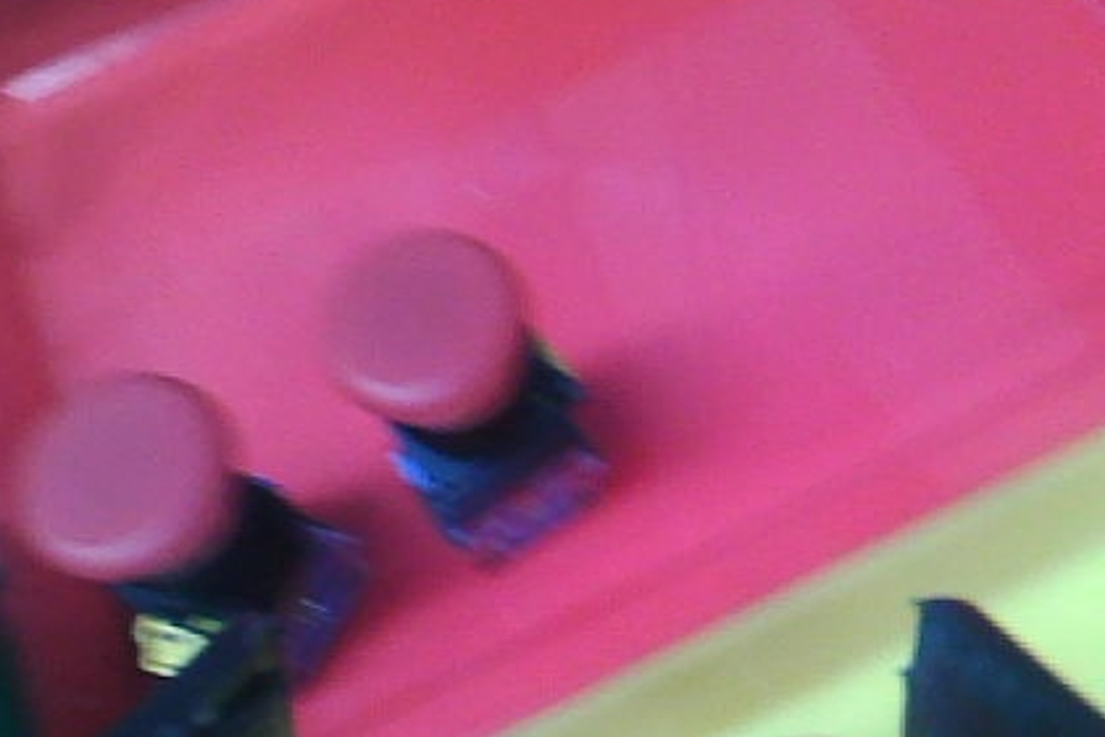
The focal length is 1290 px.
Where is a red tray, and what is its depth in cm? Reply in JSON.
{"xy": [882, 117], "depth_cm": 33.9}
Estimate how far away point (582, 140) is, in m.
0.349
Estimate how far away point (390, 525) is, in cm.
30.0
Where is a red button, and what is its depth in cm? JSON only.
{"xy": [427, 343], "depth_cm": 22.9}
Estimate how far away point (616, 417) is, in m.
0.306
